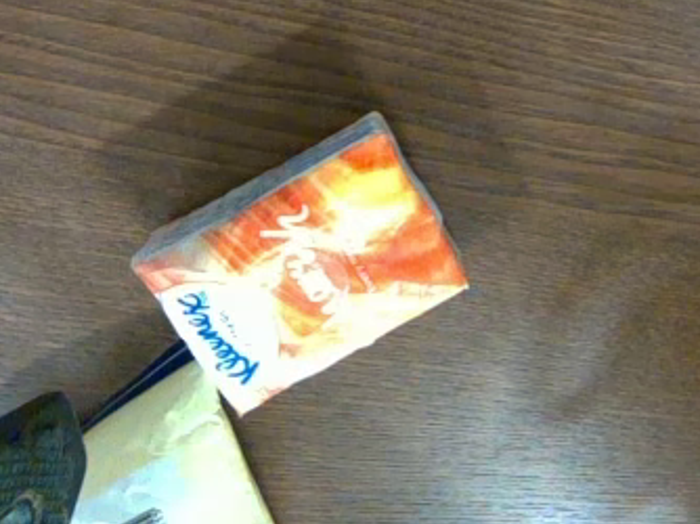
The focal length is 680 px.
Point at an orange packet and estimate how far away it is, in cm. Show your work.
Location: (309, 260)
Edge pixels: (179, 334), (426, 196)
Size in pixels = sqrt((426 - 179)^2 + (334 - 196)^2) = 283 px
Real size: about 7.3 cm
Depth = focal length * real size / size in pixels = 680 * 7.3 / 283 = 17.5 cm
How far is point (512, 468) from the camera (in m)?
0.229
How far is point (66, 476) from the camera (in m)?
0.091
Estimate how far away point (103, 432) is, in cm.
19.4
